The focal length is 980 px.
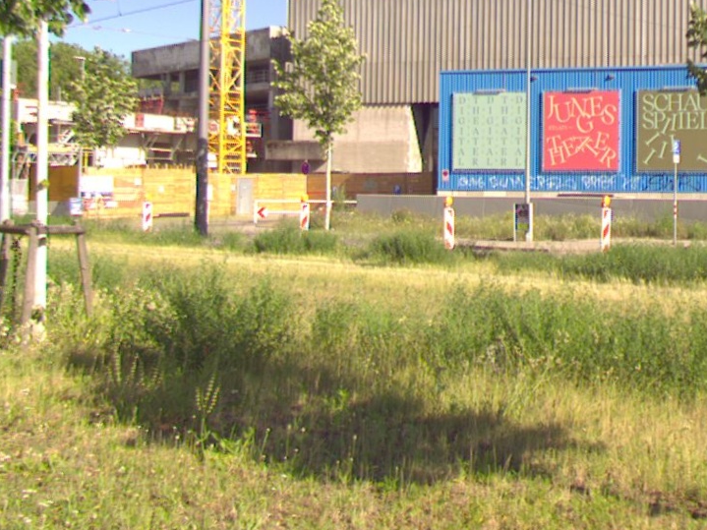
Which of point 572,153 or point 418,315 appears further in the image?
point 572,153

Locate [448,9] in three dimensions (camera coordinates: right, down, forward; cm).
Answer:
(746, -1946, 7574)

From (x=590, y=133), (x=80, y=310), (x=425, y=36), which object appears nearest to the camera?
(x=80, y=310)

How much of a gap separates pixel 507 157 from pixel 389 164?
25.6 m

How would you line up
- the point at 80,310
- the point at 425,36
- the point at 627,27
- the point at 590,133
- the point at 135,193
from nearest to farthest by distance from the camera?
the point at 80,310 < the point at 590,133 < the point at 135,193 < the point at 627,27 < the point at 425,36

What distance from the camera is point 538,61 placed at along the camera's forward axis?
7270 cm

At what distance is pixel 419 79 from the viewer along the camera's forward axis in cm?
7714

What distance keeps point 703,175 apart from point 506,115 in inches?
449

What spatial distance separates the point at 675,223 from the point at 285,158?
5263cm

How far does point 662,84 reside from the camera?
164 ft

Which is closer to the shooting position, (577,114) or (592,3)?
(577,114)

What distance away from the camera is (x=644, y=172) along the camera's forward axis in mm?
50621

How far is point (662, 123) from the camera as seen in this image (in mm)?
50056

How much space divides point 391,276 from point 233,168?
6202 cm

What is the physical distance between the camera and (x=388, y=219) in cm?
4354

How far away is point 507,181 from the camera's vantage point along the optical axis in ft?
178

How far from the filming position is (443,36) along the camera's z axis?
249 ft

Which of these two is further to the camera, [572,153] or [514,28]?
[514,28]

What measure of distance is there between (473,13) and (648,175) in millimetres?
29020

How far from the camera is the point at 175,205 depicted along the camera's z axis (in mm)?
59516

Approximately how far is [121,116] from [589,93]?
27.2 m

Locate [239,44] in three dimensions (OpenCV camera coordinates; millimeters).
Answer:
(-8576, -16590, 77710)

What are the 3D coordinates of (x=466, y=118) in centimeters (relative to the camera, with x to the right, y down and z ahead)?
(637, -803, 5492)
